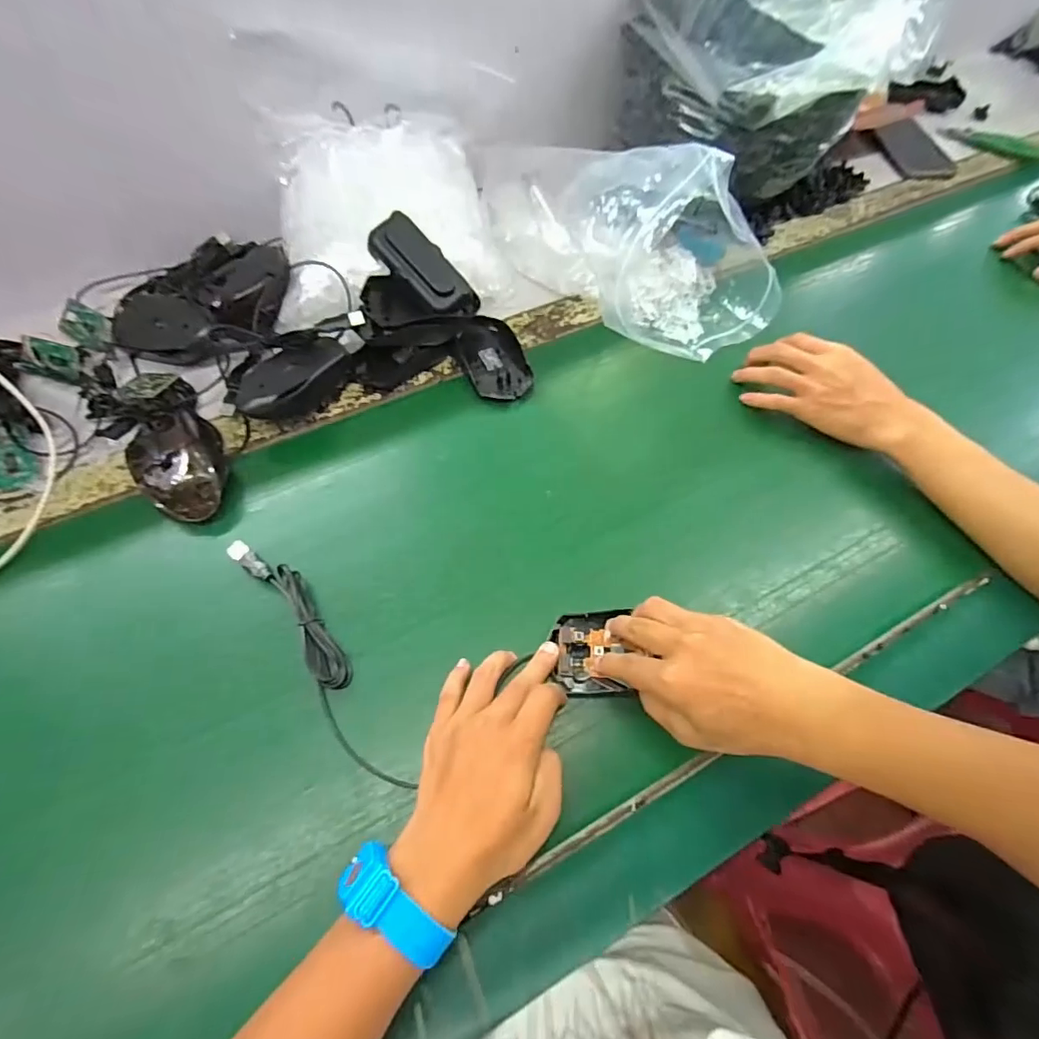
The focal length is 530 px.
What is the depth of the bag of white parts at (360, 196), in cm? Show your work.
Endpoints: (289, 289), (515, 290)
Physical span ≈ 24.2 cm
Apparent span = √((515 − 289)² + (290 − 289)²) = 226 px
Depth = focal length × physical span / apparent span = 530 × 24.2 / 226 = 56.8 cm
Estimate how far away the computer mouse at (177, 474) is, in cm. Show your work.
Endpoints: (182, 410), (182, 522)
Physical span ≈ 9.6 cm
Apparent span = 522 − 410 = 112 px
Depth = focal length × physical span / apparent span = 530 × 9.6 / 112 = 45.4 cm
